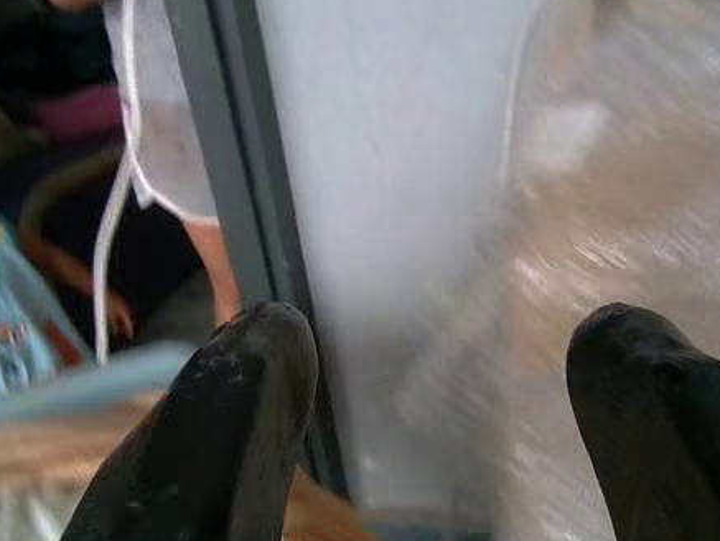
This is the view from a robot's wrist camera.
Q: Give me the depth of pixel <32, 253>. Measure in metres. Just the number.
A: 1.150
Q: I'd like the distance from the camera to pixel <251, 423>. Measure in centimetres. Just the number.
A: 6.9
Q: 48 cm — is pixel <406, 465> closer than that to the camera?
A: No
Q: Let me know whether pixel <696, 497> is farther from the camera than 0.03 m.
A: Yes
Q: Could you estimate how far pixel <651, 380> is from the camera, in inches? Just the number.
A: 2.9
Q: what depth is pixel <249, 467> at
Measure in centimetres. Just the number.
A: 6.7
